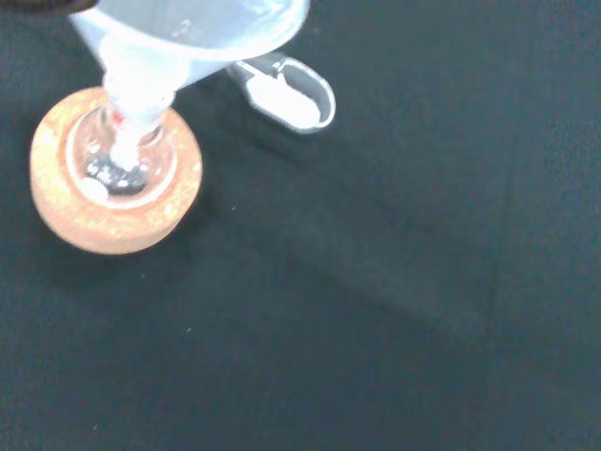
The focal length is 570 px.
Input: Is the flask located at column 121, row 162 nearer the camera than the scoop located at column 286, row 90, or is it the reverse?
Output: The flask.
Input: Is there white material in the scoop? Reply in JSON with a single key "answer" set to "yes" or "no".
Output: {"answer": "yes"}
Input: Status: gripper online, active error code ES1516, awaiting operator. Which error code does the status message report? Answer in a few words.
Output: Error code ES1516
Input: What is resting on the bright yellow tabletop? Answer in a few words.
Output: The surface is dark, not yellow.
Input: How much distance separates the camera from pixel column 255, row 171?
Output: 33.9 centimetres.
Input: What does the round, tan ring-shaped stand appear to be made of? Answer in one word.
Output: Cork
